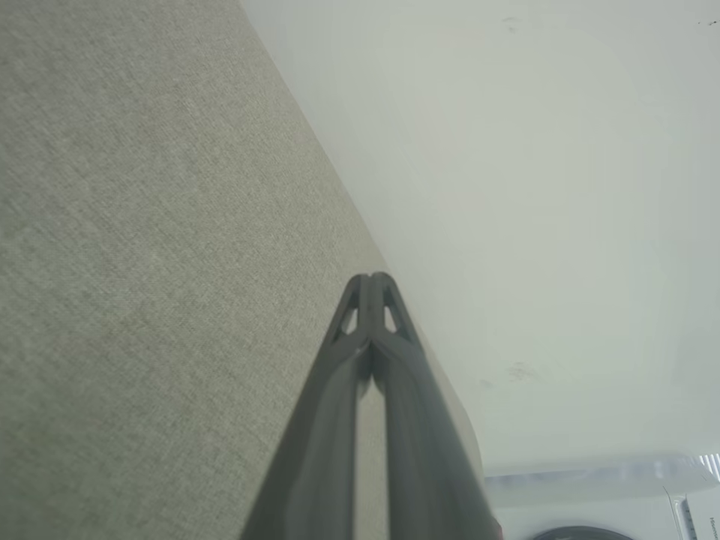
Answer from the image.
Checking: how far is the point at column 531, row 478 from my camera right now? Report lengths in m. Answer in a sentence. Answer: The z-distance from the camera to the point at column 531, row 478 is 1.164 m.
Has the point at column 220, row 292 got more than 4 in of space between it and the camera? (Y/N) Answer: Y
